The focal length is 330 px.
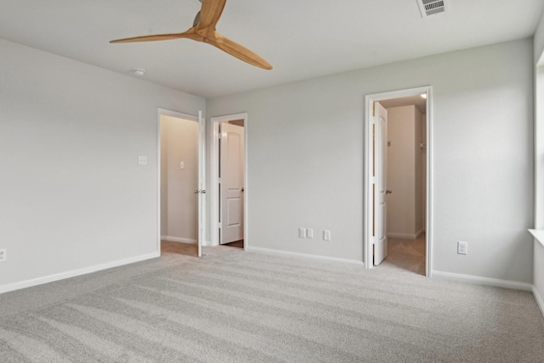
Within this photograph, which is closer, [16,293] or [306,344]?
[306,344]

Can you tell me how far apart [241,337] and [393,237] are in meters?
4.59

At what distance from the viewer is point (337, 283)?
11.5 feet

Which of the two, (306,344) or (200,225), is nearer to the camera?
(306,344)

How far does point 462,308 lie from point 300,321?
1.40 meters

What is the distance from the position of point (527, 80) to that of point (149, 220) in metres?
4.62

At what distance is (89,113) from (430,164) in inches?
155

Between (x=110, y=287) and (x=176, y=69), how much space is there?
2.57m

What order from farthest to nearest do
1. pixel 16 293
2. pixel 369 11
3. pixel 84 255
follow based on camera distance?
1. pixel 84 255
2. pixel 16 293
3. pixel 369 11

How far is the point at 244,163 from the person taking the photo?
511cm

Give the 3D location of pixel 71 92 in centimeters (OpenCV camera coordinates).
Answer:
(-225, -101, 369)

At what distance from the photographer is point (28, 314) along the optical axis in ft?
8.72

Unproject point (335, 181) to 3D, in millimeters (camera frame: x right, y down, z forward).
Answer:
(828, -8, 4322)

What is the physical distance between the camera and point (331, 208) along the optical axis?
4.36 m

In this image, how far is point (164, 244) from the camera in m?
5.54

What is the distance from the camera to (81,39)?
10.3 feet

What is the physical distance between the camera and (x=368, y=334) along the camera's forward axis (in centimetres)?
235

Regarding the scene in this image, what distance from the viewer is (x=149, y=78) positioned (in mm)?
4395

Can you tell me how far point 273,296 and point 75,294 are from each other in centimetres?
186

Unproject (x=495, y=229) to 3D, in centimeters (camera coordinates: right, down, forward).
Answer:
(224, 48, 336)

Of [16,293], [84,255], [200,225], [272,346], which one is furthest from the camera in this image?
[200,225]

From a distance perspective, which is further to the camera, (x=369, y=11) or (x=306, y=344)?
(x=369, y=11)

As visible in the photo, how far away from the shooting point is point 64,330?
2371mm
